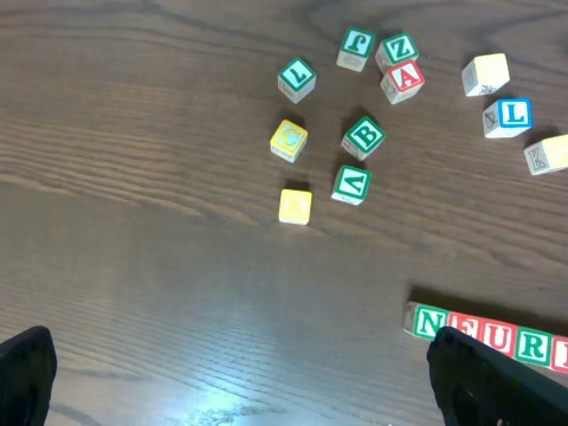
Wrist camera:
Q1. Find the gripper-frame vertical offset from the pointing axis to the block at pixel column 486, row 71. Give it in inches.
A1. The up/down move of the end effector in its own frame that lines it up with the block at pixel column 486, row 71 is 1.2 inches up.

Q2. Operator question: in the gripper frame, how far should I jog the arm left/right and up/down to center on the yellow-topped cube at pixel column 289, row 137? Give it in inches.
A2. It's 2.1 inches right and 1.3 inches down.

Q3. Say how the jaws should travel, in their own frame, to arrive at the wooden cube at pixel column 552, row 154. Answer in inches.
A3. The gripper should go 11.9 inches right, 1.5 inches down and 11.2 inches forward.

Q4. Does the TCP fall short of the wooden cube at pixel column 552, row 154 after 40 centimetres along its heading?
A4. nope

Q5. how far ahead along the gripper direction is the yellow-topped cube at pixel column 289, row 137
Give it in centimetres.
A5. 32.1 centimetres.

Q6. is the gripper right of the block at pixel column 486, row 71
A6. nope

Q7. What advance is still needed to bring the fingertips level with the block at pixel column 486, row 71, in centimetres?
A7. Looks like 33.9 centimetres.

